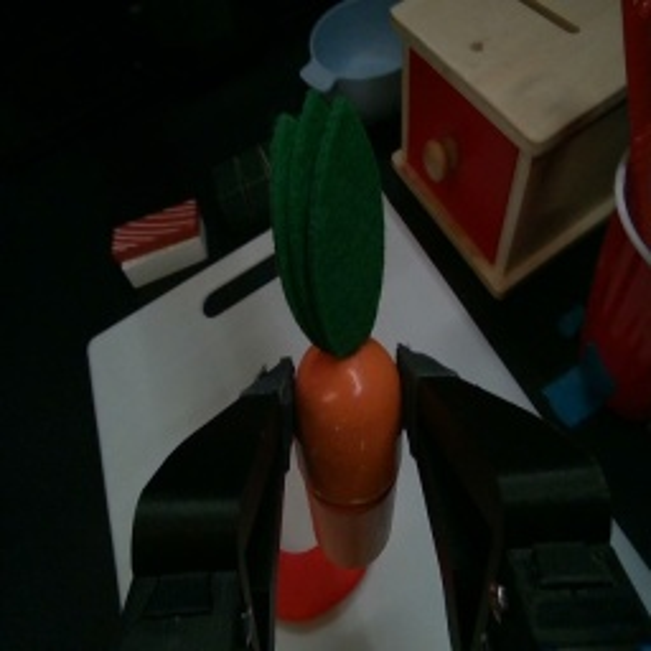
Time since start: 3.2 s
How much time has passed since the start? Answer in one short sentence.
3.2 seconds have passed since the start.

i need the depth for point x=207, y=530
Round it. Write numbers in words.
three inches

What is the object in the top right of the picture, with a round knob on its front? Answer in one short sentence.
It is a wooden box with a red front and a slot in its top.

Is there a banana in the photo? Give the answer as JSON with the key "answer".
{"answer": "no"}

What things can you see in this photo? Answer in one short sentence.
I can see a toy carrot with green leaves held in a gripper, a white cutting board, a wooden box with a red front, a light blue bowl, a small red and white block, and some red objects.

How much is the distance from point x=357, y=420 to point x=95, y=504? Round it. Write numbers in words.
nine inches

